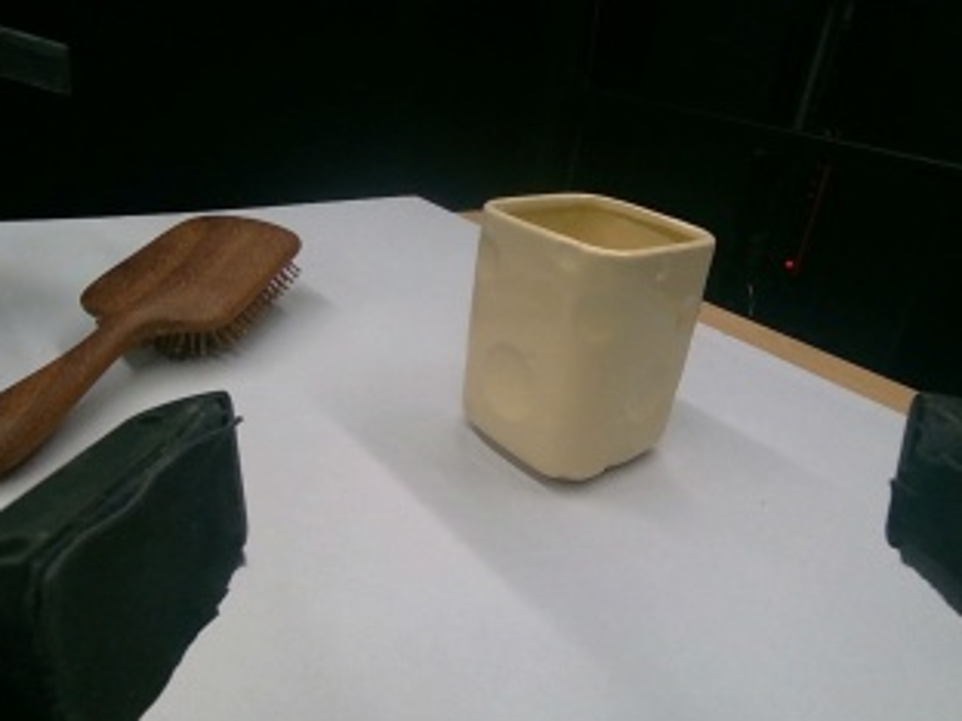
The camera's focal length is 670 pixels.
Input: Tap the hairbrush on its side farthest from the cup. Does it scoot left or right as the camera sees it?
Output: Right.
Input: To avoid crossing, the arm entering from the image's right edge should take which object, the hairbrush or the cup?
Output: The cup.
